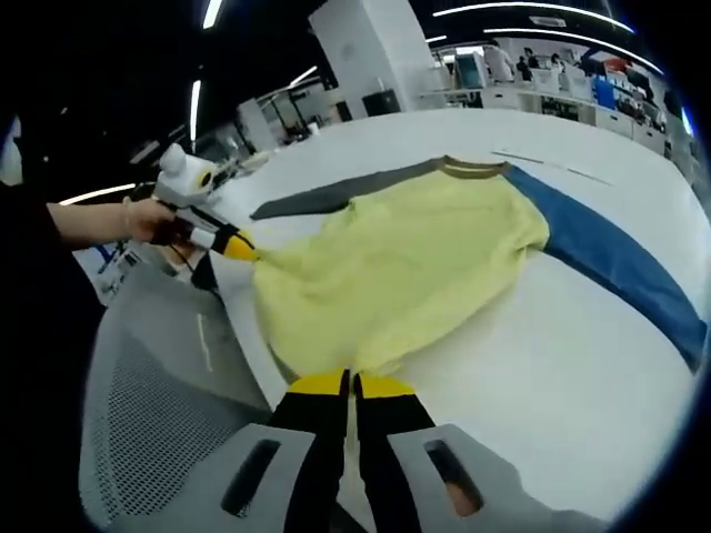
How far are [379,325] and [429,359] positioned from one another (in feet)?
0.16

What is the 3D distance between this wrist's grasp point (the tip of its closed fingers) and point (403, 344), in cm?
5.1

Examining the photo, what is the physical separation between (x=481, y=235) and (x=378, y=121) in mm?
1079

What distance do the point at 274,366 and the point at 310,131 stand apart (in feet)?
5.67

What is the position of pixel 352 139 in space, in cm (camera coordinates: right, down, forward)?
(0.7, -52.2, 85.9)

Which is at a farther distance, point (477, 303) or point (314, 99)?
point (314, 99)

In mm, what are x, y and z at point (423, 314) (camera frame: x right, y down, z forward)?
(58, 38, 180)

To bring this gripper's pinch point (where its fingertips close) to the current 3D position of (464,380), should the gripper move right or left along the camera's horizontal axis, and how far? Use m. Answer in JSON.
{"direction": "right", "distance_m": 0.072}

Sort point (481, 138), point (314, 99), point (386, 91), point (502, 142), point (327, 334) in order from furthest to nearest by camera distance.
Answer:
1. point (314, 99)
2. point (386, 91)
3. point (481, 138)
4. point (502, 142)
5. point (327, 334)

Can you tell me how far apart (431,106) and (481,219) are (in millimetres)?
3102

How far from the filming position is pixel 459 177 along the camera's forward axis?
347 millimetres

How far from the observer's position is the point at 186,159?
226 mm

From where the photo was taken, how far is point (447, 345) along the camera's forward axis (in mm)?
169

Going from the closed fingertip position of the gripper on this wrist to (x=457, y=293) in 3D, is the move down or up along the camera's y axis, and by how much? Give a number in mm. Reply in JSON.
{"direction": "up", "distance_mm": 33}

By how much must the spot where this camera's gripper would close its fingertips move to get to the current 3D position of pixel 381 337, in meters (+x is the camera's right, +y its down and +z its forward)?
(0.012, -0.002, 0.048)

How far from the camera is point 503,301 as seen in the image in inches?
6.87

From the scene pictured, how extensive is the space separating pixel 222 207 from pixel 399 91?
2.48 meters

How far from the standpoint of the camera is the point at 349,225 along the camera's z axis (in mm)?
320

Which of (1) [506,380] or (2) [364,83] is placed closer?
(1) [506,380]

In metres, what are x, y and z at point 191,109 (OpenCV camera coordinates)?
(-3.621, -3.601, 3.503)

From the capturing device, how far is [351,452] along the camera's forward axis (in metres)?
0.13

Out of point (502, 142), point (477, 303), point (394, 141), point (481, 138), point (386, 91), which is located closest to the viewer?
point (477, 303)

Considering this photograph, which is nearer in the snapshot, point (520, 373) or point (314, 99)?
point (520, 373)

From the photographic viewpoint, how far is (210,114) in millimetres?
3951

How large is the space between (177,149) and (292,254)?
0.22 meters

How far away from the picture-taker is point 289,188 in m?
0.63

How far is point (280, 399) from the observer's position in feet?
0.61
